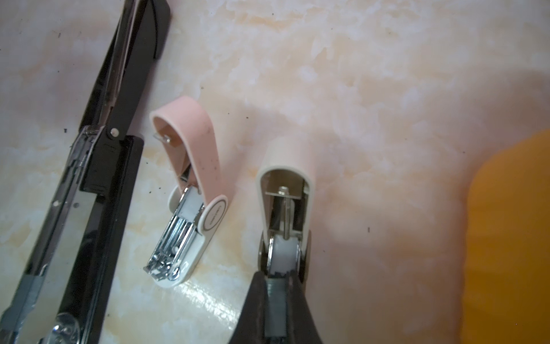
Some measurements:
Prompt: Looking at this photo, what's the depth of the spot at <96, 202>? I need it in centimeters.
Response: ~13.2 cm

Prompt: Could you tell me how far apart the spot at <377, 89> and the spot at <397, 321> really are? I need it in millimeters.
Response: ~141 mm

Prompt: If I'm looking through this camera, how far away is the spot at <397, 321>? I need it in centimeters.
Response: ~10.7 cm

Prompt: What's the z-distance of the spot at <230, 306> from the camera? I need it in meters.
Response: ~0.121 m

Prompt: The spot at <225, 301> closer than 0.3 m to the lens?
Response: yep

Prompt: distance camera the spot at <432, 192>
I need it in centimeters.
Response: ~12.1 cm

